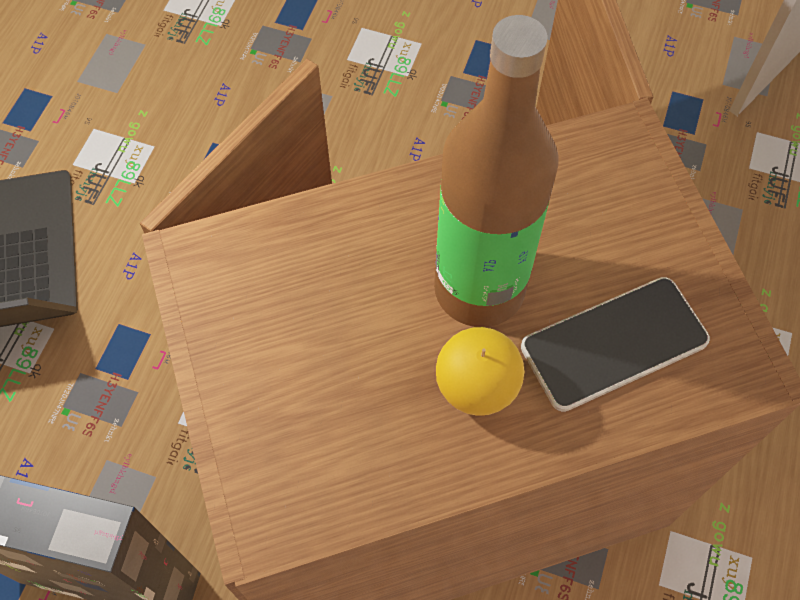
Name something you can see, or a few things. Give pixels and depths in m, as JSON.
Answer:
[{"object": "phone", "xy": [614, 343], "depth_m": 0.766}]

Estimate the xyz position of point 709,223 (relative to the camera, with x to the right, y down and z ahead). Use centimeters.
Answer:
(26.5, -6.5, 82.4)

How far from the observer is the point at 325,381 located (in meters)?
0.761

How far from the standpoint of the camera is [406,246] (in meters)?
0.815

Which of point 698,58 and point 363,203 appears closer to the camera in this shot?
point 363,203

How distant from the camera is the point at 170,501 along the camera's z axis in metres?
1.143

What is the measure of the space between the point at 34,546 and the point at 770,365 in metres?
0.626

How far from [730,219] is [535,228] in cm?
74.5

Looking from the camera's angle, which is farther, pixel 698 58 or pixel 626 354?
pixel 698 58

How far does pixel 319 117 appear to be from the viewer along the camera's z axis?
37.96 inches

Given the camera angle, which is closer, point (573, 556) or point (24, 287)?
point (573, 556)

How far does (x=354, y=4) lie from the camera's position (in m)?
1.485

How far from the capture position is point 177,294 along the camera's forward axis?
2.608 feet

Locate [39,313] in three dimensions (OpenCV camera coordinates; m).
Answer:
(-0.436, 0.016, 1.164)

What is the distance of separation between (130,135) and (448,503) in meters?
0.873

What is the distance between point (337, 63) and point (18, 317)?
589 millimetres

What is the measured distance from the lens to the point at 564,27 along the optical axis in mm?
1071

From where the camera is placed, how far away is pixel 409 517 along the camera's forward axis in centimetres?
71.3
